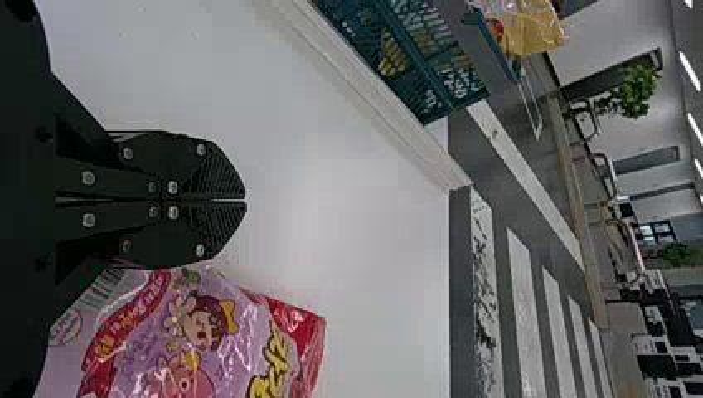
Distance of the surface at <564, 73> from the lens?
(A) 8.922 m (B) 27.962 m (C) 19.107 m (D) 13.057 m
A
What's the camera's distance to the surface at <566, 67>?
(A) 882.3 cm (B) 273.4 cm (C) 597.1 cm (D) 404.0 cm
A
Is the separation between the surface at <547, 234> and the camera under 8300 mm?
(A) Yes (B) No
A
